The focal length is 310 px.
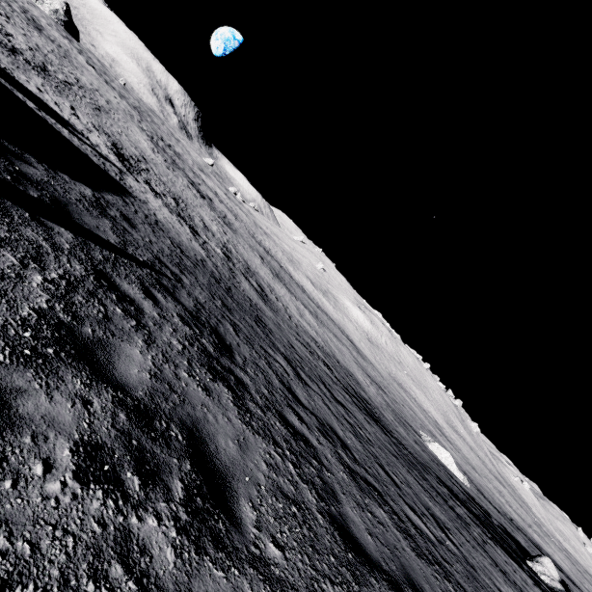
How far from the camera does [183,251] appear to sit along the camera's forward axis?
1392 centimetres

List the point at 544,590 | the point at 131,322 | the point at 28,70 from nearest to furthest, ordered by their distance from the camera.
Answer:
the point at 131,322
the point at 544,590
the point at 28,70

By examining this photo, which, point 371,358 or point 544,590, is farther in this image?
point 371,358

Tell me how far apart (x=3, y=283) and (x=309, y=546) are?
4152 millimetres

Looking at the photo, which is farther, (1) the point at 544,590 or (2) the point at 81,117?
(2) the point at 81,117

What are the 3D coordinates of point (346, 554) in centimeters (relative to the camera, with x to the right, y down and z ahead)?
(62, 319, 378)

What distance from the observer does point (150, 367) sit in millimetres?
3841

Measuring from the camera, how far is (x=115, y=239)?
7.23 meters

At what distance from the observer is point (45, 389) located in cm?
243

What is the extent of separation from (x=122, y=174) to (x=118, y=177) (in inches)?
84.2

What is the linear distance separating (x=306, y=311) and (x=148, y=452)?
35.6 metres

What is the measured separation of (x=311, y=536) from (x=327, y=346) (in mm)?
27721

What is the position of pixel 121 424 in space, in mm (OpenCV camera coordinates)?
(-1538, 1132, 2719)

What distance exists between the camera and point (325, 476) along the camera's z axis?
5.31 m

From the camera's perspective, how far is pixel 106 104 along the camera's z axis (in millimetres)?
36440

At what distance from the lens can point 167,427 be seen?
3162 mm

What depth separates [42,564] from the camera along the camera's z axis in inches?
61.8

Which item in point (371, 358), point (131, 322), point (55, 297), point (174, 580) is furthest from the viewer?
point (371, 358)

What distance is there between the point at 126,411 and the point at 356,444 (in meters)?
7.87

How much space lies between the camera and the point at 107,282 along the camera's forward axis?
4.90 metres

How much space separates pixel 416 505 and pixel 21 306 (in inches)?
401

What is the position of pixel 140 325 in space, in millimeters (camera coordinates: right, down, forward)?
(-2297, 435, 4568)

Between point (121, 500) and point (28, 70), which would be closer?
point (121, 500)
